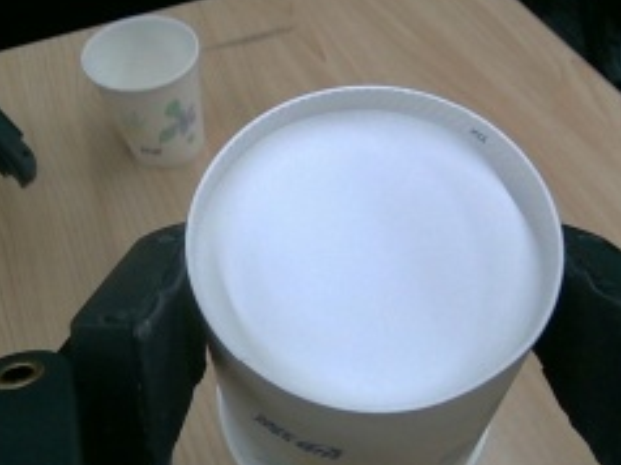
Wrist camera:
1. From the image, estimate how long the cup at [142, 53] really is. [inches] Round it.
4 in
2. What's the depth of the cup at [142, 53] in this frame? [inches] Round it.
15 in
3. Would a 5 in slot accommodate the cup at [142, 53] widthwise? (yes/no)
Yes
